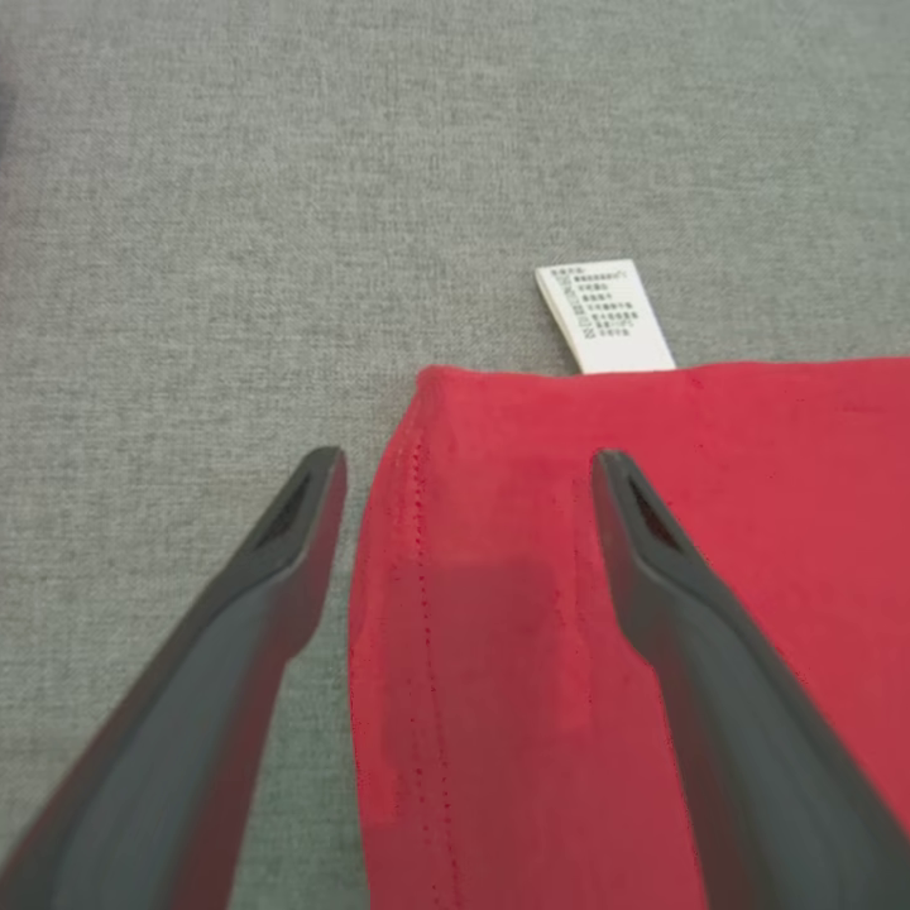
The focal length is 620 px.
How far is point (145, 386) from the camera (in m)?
0.133
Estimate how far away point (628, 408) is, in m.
0.142
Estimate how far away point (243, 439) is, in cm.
13.2
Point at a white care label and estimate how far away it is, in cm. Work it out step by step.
Pixel: (606, 316)
Opposite edges: (581, 263), (626, 371)
Size in the image = sqrt((626 - 581)**2 + (371 - 263)**2) = 117 px
Physical size ~ 2.8 cm
Depth = focal length * physical size / size in the image = 620 * 2.8 / 117 = 14.8 cm
